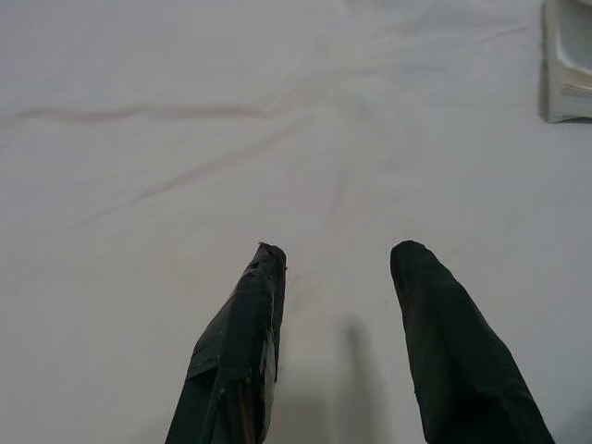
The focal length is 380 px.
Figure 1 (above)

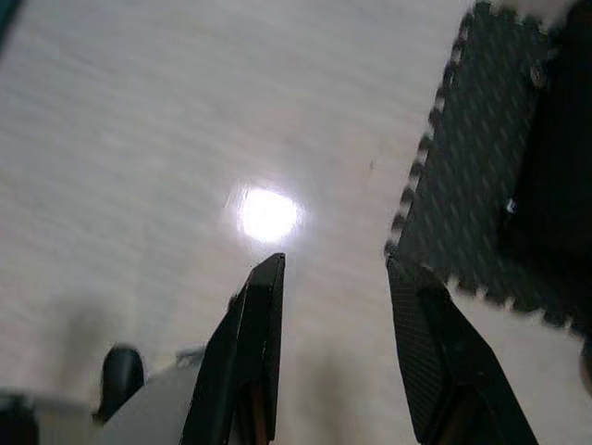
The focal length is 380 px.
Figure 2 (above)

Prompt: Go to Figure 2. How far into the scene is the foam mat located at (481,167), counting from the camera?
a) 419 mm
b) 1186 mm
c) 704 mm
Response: c

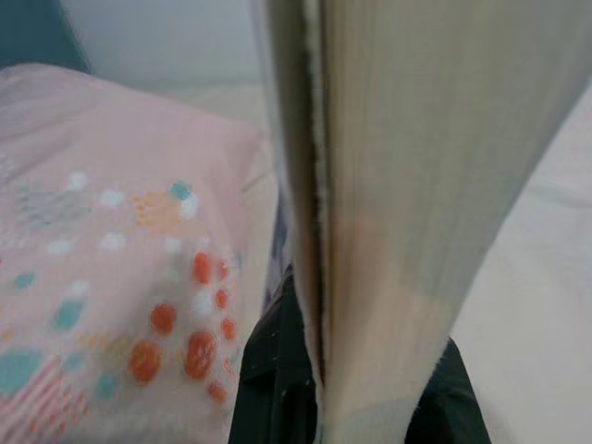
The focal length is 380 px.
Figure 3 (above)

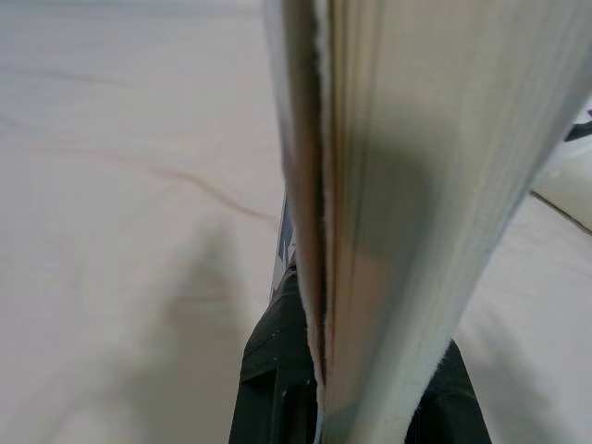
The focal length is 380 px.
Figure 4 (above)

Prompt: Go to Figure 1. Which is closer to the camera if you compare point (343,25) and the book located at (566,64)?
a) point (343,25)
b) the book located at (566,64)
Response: b

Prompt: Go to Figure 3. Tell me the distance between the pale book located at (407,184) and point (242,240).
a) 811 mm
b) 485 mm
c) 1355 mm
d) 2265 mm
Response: b

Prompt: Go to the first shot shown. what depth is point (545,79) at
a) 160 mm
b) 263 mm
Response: b

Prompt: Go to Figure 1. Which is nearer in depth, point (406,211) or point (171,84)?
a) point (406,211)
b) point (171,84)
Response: a

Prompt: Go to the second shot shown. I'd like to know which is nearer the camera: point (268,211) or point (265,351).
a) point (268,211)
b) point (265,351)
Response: b

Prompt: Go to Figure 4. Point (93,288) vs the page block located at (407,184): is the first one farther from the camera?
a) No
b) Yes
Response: b

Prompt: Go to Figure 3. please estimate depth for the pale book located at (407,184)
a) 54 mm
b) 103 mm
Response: a

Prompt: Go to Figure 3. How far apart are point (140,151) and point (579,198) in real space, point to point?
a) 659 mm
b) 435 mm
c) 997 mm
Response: a

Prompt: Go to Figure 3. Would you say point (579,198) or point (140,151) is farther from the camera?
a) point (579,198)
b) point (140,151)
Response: a

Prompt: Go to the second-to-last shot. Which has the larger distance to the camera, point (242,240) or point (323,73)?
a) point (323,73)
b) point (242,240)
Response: b

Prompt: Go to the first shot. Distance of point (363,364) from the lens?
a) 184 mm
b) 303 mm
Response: a

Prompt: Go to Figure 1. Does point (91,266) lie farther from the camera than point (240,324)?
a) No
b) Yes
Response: b

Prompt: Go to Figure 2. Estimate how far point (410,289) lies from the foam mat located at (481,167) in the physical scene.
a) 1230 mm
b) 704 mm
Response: b

